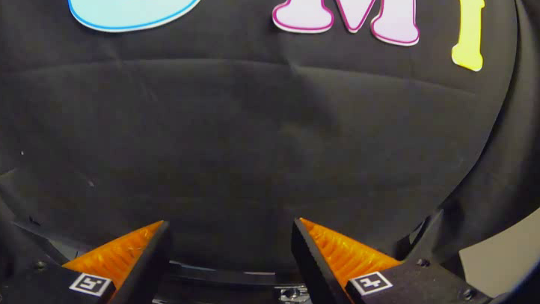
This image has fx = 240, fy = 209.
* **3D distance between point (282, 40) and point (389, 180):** 53.2 centimetres
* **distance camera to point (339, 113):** 51.1 centimetres
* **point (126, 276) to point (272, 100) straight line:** 43.3 centimetres
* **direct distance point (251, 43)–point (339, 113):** 24.8 centimetres
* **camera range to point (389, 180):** 66.1 centimetres
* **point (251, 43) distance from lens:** 39.6 centimetres
